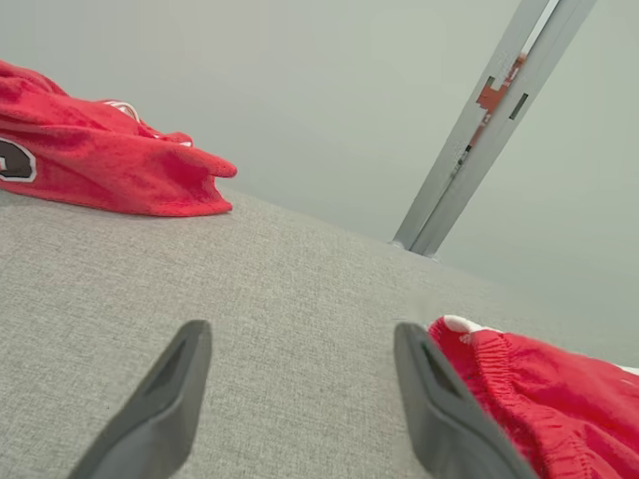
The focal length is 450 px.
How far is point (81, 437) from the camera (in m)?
0.176
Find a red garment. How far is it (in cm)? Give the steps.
Pixel: (62, 148)
Endpoints: (42, 197), (77, 98)
Apparent size = √((77 - 42)² + (197 - 98)²) = 105 px
Real size ≈ 6.5 cm
Depth = focal length × real size / apparent size = 450 × 6.5 / 105 = 27.9 cm
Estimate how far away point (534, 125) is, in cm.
61.0
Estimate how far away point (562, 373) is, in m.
0.236
